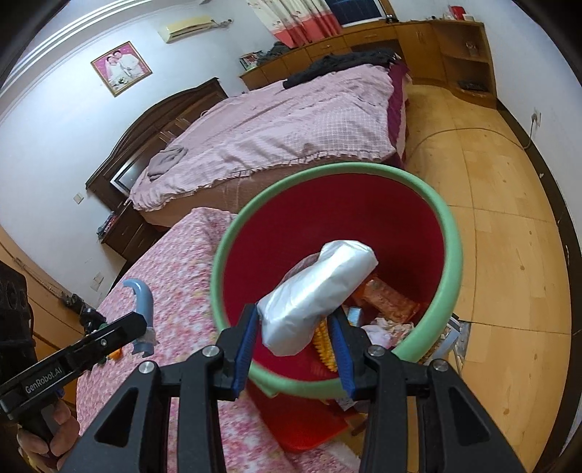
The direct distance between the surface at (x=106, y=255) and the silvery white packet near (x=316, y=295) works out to 241cm.
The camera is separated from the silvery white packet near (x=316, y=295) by 10cm.
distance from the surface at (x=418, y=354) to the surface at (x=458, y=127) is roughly 171cm
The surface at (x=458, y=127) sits 104cm from the camera.
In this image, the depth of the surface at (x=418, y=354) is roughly 11cm.
